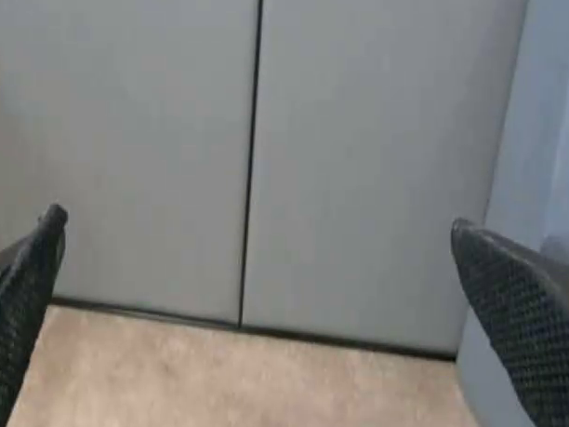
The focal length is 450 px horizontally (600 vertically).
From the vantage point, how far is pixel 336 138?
755mm

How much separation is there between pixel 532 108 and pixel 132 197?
61.8 centimetres

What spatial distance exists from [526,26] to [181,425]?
64.7 cm

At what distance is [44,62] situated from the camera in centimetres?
72.0

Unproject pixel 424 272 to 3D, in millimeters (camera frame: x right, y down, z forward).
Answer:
(237, 78, 807)

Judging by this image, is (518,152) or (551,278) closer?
(551,278)

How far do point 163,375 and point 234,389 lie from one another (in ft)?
0.39

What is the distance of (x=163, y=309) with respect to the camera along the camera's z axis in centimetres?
82.6

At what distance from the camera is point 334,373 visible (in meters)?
0.78

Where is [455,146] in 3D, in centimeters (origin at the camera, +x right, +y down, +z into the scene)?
(26.7, -7.8, 75.8)

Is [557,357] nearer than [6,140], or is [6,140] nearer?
[557,357]

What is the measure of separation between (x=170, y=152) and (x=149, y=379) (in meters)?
0.29

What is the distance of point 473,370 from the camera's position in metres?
0.76

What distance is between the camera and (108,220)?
2.574ft

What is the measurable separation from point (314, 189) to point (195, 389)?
0.32 m

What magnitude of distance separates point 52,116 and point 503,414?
2.571 ft

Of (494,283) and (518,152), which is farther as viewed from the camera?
(518,152)

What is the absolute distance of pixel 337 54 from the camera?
72.5 cm

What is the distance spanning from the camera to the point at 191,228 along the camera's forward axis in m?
0.79

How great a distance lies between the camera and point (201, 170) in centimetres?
76.5

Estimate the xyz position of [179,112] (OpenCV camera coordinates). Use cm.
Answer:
(-17.6, -12.5, 74.2)
